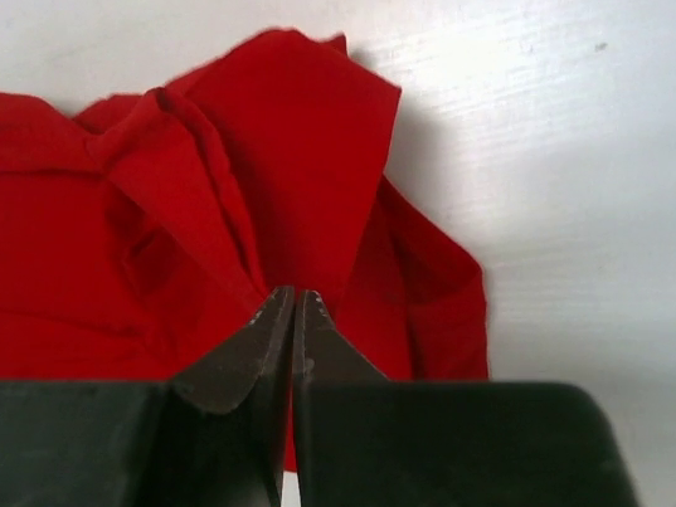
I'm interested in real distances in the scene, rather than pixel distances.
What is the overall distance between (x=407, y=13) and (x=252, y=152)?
0.359 feet

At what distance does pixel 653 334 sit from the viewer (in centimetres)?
22.8

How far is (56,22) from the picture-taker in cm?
34.8

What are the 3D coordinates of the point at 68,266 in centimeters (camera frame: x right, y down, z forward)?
(-20.1, 0.9, 35.7)

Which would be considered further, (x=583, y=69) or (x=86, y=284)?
(x=86, y=284)

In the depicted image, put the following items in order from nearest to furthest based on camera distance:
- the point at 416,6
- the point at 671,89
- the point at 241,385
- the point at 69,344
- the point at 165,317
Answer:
the point at 241,385 → the point at 671,89 → the point at 416,6 → the point at 165,317 → the point at 69,344

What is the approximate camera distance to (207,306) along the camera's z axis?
0.306 meters

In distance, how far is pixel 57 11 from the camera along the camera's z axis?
1.139 ft

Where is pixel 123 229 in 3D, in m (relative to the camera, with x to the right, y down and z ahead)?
(-0.144, -0.016, 0.324)

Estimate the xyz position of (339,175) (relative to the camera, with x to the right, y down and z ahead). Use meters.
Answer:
(0.000, -0.036, 0.227)

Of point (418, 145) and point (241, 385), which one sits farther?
point (418, 145)

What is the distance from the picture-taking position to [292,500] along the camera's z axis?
311 millimetres

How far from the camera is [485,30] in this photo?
242mm

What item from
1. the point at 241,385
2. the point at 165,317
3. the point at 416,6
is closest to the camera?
the point at 241,385

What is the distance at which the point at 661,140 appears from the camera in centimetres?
21.9

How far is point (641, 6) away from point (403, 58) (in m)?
0.106

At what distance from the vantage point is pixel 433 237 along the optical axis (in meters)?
0.254

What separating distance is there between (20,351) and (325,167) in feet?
1.045

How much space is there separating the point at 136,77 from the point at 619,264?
1.012ft

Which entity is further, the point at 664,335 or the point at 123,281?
the point at 123,281

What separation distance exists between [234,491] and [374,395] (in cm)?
3.9

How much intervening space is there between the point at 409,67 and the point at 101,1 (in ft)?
0.749

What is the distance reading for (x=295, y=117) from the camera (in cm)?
23.8
